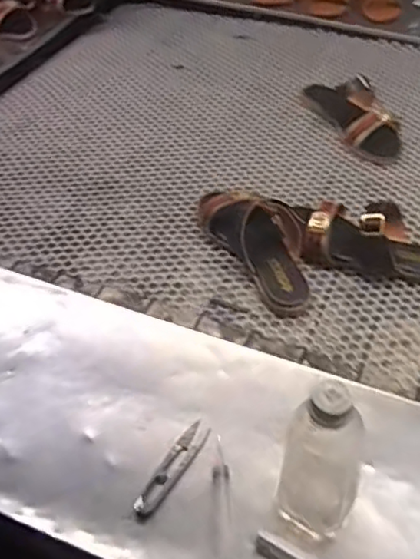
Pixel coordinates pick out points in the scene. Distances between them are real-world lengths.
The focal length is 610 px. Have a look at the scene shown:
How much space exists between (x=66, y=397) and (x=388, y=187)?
0.549 metres

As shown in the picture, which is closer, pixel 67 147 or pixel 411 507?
pixel 411 507

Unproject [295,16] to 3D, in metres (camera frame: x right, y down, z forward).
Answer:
(0.189, -0.580, 1.302)

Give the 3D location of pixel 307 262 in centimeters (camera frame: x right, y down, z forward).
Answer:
(12.7, -2.2, 77.8)

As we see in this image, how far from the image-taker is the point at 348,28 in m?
1.251

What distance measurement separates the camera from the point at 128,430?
609 millimetres

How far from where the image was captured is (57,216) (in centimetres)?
90.3

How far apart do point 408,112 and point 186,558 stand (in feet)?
2.583

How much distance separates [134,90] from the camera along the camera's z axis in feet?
3.720

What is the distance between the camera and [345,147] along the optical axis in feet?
3.097

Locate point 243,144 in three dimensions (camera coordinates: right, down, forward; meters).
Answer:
(0.056, -0.223, 0.991)

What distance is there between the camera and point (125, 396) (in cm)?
64.4

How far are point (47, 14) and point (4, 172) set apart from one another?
1.532ft

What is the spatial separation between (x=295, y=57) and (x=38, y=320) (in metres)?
0.851

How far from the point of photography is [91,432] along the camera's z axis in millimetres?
615

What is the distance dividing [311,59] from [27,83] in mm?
574

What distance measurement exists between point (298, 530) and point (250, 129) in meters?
0.674

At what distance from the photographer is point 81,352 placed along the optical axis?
687mm

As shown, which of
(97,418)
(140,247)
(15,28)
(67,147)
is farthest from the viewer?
(15,28)

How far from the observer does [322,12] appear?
1279mm

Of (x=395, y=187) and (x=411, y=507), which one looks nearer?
(x=411, y=507)

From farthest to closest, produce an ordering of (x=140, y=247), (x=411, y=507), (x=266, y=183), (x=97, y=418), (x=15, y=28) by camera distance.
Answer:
(x=15, y=28) > (x=266, y=183) > (x=140, y=247) > (x=97, y=418) > (x=411, y=507)
